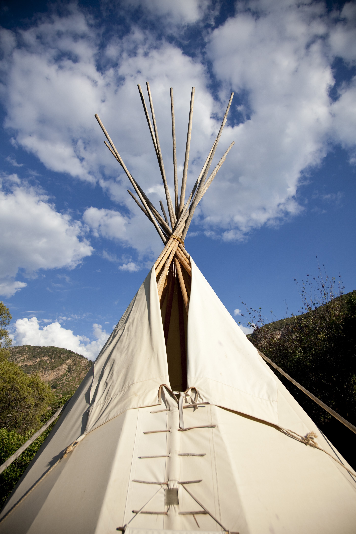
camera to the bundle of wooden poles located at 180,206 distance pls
105.8 inches
